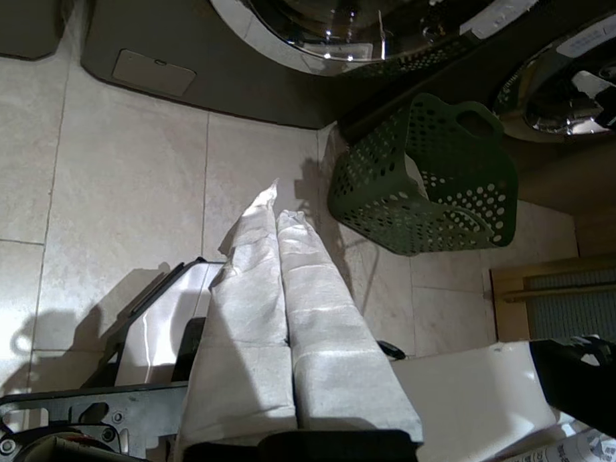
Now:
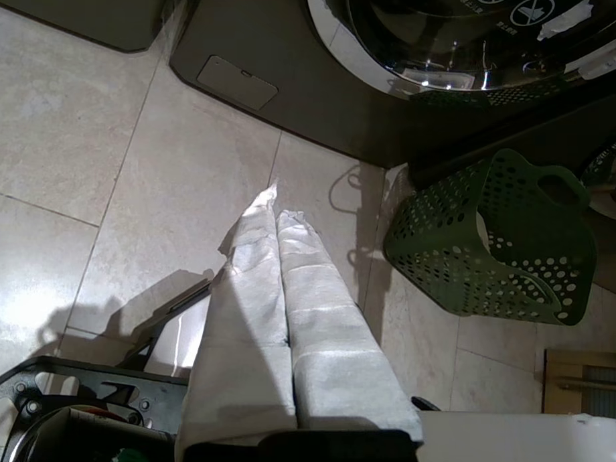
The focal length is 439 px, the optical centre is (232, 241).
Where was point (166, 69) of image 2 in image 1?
[79, 70]
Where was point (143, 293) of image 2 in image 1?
[103, 300]
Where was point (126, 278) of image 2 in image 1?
[82, 290]
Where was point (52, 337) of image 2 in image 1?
[20, 363]
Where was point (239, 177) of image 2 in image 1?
[175, 166]
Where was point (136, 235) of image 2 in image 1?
[83, 245]
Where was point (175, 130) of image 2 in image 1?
[101, 132]
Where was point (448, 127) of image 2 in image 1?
[366, 81]
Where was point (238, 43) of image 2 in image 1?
[145, 33]
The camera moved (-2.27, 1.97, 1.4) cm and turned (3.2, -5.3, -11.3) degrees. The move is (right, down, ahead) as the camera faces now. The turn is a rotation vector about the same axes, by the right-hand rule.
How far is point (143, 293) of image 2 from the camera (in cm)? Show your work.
Same point in image 1: (103, 300)
Lens distortion: small
Corrected for the turn = (103, 300) rotated by (-3.2, 5.3, 11.3) degrees = (134, 301)
Parallax in x = 134 - 143 = -9 px, too small to triangulate
Estimated depth ≈ 92.2 cm
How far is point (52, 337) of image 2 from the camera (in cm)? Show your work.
Same point in image 1: (20, 363)
Lens distortion: small
Corrected for the turn = (20, 363) rotated by (-3.2, 5.3, 11.3) degrees = (44, 345)
Parallax in x = 44 - 52 = -8 px, too small to triangulate
Estimated depth ≈ 84.2 cm
